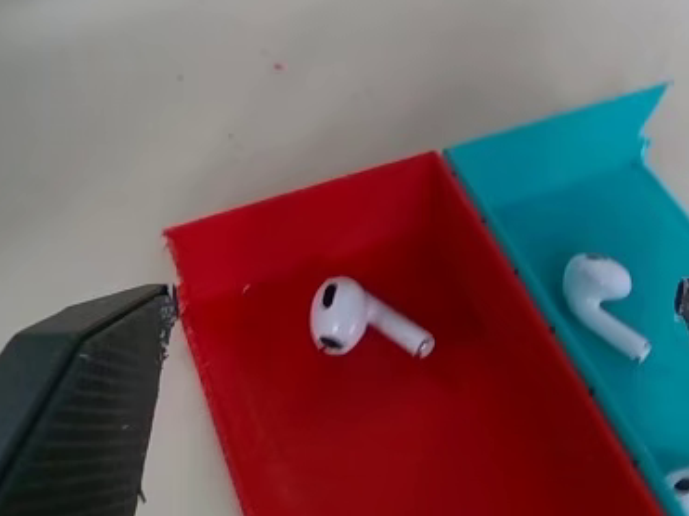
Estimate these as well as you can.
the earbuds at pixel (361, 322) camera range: 19 cm
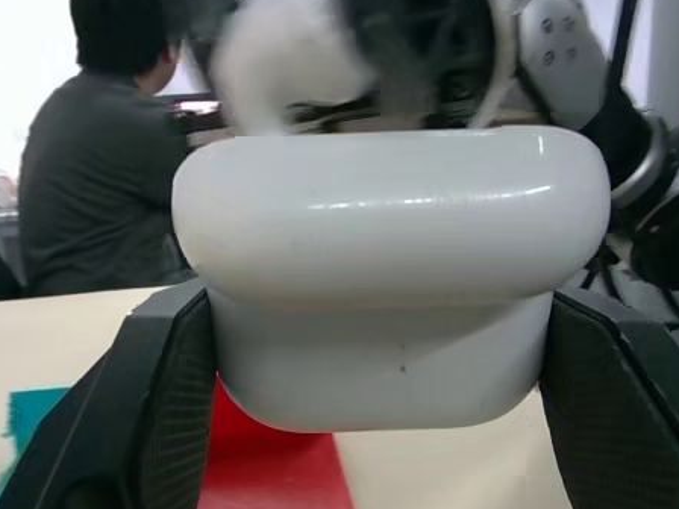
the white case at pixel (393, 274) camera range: 7 cm
